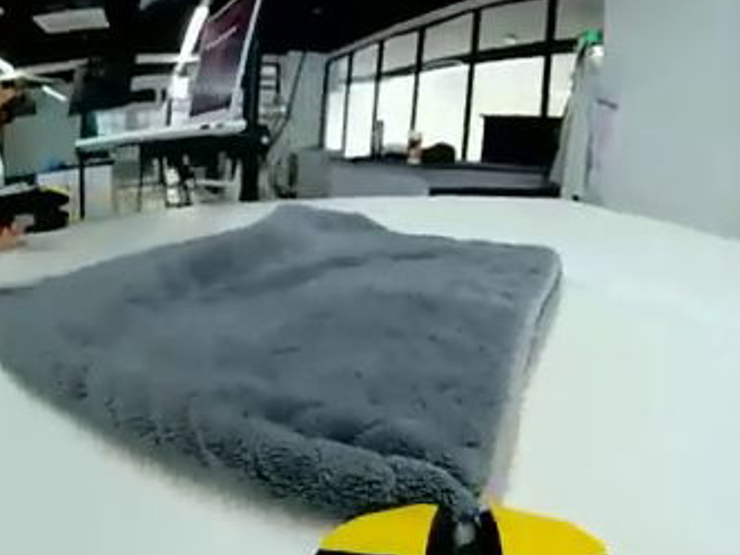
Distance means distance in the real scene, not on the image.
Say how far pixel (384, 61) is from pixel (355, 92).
0.55 meters

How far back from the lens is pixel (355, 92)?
5.74 meters

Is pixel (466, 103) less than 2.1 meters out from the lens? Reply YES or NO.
NO

